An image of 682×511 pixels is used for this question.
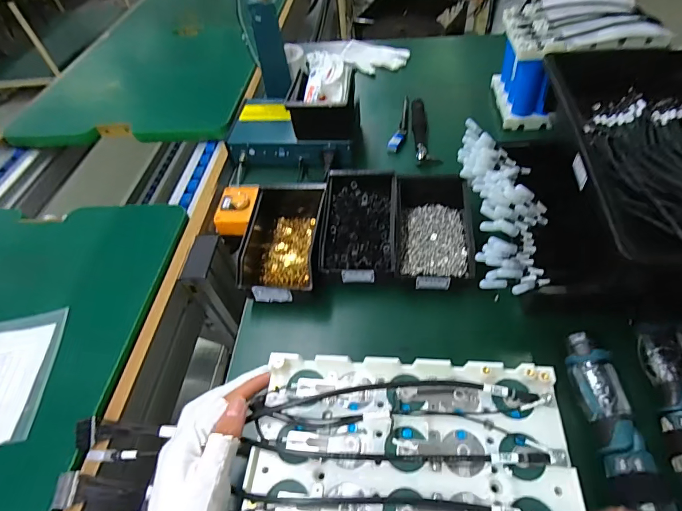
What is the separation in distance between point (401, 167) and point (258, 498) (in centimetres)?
57.2

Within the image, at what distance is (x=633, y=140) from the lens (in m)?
0.539

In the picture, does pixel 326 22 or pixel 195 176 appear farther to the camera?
pixel 326 22

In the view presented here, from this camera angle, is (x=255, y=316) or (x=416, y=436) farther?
(x=255, y=316)

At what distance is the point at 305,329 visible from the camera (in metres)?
0.547

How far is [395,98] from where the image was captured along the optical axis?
0.922 meters

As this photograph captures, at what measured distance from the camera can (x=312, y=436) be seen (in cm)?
31.2

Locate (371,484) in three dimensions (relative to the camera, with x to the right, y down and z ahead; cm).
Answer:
(2.3, 16.6, 29.0)

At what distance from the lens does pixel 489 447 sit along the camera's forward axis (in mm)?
294

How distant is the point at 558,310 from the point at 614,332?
0.220 feet

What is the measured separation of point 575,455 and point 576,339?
0.125 meters

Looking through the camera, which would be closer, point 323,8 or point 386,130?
point 386,130

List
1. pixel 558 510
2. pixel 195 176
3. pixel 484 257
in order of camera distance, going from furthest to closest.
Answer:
1. pixel 195 176
2. pixel 484 257
3. pixel 558 510

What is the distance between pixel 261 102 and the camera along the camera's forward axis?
80.4 cm

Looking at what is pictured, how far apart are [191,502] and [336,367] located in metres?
0.137

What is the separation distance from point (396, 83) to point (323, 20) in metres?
1.322

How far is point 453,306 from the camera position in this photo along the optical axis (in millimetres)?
549

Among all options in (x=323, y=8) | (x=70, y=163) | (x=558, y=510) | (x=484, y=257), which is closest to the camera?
(x=558, y=510)

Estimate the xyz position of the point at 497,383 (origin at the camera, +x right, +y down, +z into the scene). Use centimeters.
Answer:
(13.0, 10.5, 32.1)

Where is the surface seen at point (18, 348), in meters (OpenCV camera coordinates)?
(-0.398, 0.115, 0.515)

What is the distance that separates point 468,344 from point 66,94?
1.081m

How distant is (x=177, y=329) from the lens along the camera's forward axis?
1.894 feet

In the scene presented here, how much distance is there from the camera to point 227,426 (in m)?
0.306
